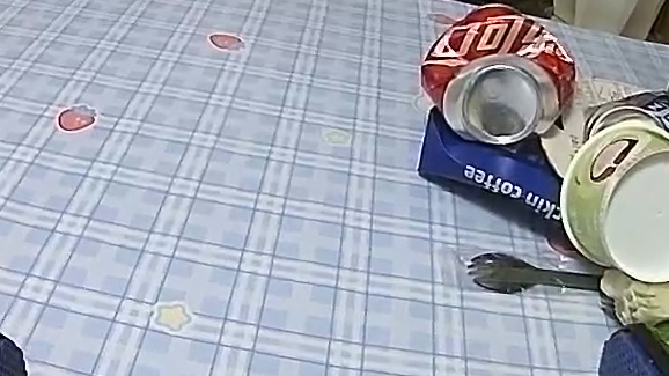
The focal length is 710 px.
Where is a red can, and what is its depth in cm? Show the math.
Location: (489, 30)
Edges: (426, 54), (571, 55)
Apparent size = √((571 - 426)² + (55 - 54)²) = 145 px
Real size ≈ 9.6 cm
Distance = focal length × real size / apparent size = 710 × 9.6 / 145 = 47.0 cm
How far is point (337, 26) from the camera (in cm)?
62.8
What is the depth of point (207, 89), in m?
0.508
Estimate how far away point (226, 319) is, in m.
0.335
